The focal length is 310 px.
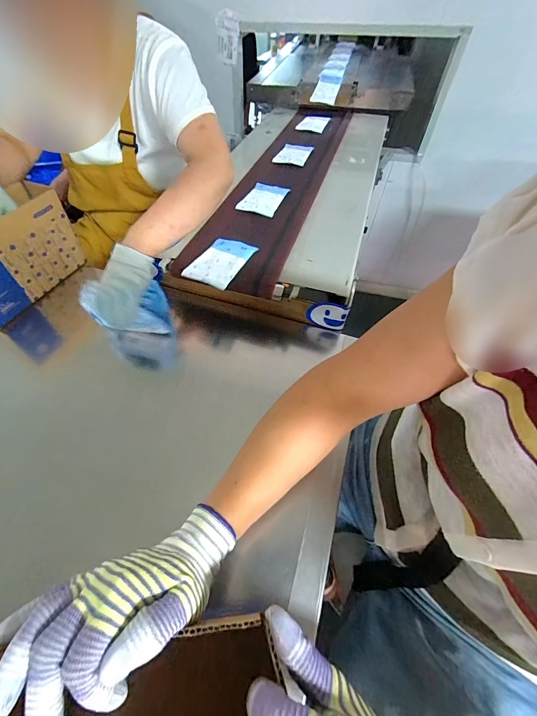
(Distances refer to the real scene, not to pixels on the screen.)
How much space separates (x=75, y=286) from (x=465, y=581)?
32.11 inches

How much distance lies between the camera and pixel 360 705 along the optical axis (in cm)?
21.3

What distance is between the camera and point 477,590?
1.145 feet

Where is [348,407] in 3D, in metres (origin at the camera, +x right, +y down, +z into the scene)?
(0.076, 0.046, 0.321)

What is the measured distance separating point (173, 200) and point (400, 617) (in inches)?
26.38

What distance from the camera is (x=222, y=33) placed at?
36.61 inches

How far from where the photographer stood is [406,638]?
0.413 meters

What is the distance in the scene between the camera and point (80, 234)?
0.729m

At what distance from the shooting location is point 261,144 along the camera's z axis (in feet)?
3.255

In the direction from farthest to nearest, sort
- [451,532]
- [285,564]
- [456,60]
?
[456,60] → [285,564] → [451,532]

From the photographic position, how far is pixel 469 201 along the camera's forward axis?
4.516 feet

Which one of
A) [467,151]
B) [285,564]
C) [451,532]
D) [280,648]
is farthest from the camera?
[467,151]

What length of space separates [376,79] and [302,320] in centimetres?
152.3

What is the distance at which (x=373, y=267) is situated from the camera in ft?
5.262

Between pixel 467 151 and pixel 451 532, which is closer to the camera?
pixel 451 532

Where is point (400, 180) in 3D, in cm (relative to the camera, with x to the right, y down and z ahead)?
(53.7, -75.7, 128.0)

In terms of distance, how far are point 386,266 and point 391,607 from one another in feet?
4.845

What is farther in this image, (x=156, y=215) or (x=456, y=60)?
(x=456, y=60)

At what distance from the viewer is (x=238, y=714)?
32.1 cm

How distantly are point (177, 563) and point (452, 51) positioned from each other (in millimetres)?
1504

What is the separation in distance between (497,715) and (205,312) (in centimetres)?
64.3

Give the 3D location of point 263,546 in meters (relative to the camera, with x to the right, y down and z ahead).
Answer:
(-0.011, 0.219, 0.385)
